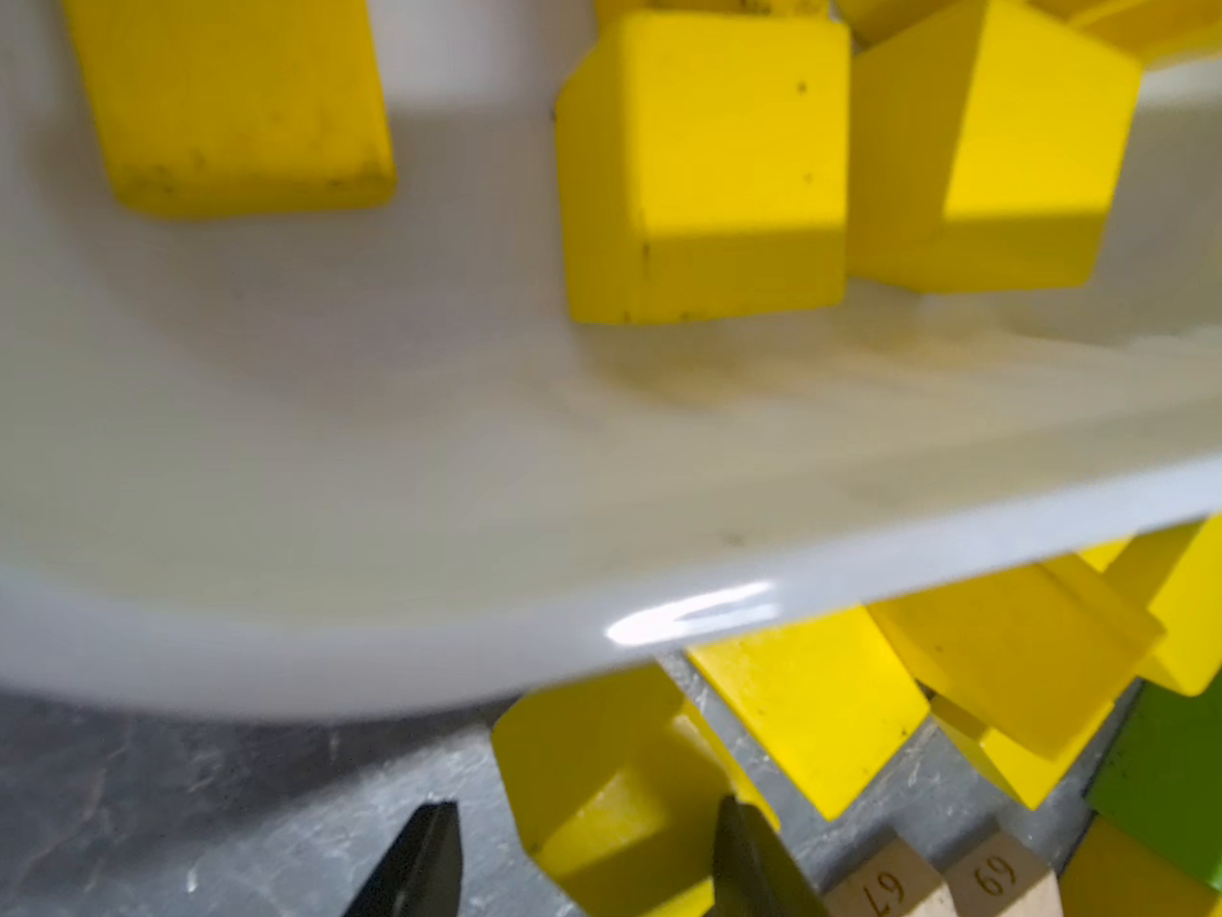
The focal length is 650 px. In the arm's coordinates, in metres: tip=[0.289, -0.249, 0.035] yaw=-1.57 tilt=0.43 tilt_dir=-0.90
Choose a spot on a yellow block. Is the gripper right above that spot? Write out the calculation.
Yellow block: at (604, 768)
Where the gripper would land: (578, 843)
Offset right in the picture ≈ 0.001 m
Offset up in the picture ≈ 0.016 m
Picture right, in the arm's axes = (cos(yaw), sin(yaw)) = (cos(-1.57), sin(-1.57)) = (0.001, -1.000)
Picture up, in the arm's axes = (-sin(yaw), cos(yaw)) = (1.000, 0.001)
Move = offset right * picture right + offset up * picture up = 0.001 * (0.001, -1.000) + 0.016 * (1.000, 0.001) = (0.016, -0.001) m
Goal = tip + move = (0.289, -0.249) + (0.016, -0.001) = (0.305, -0.250) m
Length of the move = sqrt(0.016^2 + (-0.001)^2) = 0.016 m
Lined up (within 0.02 m)? 0.016 < 0.02, so yes
